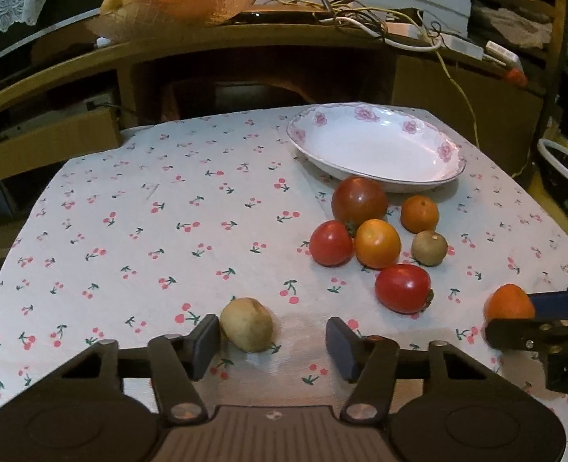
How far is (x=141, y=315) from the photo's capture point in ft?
0.541

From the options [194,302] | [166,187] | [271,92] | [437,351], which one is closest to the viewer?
[437,351]

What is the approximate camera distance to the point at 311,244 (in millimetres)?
197

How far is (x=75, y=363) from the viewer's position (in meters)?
0.066

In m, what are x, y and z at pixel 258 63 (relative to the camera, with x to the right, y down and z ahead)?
(-0.041, -0.286, 0.451)

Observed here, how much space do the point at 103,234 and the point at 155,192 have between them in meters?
0.064

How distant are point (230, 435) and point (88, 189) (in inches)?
12.01

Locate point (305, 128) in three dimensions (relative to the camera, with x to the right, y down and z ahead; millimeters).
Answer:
(24, -112, 313)

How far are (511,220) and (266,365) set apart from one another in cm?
27.1

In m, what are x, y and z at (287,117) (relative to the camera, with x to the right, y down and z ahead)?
(0.005, -0.156, 0.390)

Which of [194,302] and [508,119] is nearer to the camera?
[194,302]

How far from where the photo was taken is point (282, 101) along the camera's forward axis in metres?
0.456

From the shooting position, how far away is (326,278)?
193mm

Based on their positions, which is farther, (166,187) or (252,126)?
(252,126)

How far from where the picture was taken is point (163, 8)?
10.04 inches

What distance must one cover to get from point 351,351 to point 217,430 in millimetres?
60

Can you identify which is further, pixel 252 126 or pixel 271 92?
pixel 271 92

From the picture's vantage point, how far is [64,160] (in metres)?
0.331

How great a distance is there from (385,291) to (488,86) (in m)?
0.536

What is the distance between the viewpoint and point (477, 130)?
48.0 cm

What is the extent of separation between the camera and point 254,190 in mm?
265

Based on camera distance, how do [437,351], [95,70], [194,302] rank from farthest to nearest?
[95,70] > [194,302] > [437,351]

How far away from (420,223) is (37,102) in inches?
22.68
